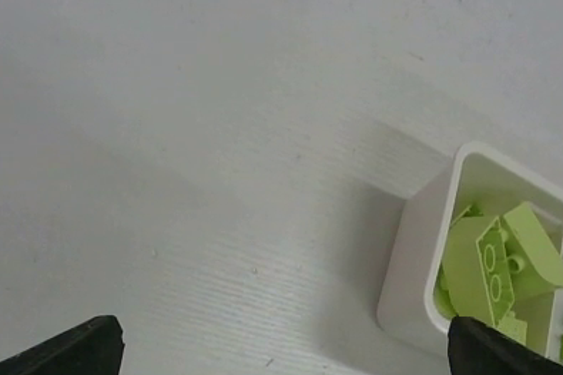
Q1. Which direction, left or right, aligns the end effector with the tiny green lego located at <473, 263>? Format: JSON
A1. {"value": "right"}

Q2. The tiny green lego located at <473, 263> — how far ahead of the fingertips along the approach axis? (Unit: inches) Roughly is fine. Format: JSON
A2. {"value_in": 3}

